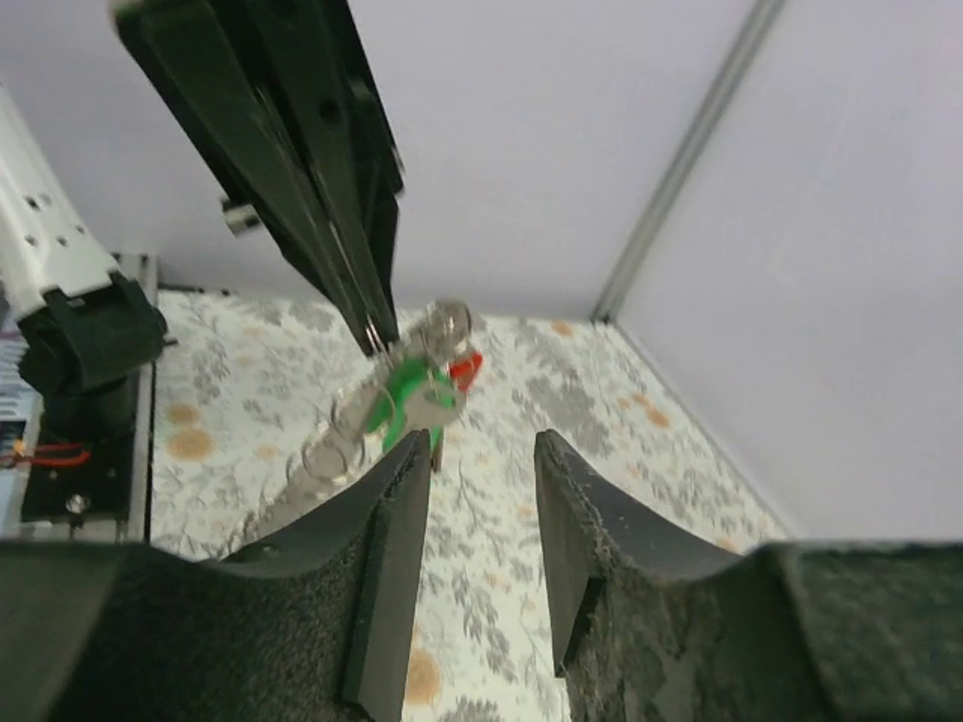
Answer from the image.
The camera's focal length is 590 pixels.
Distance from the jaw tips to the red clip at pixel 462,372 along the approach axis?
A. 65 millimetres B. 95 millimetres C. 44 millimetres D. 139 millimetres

A

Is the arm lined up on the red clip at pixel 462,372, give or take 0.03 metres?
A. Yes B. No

B

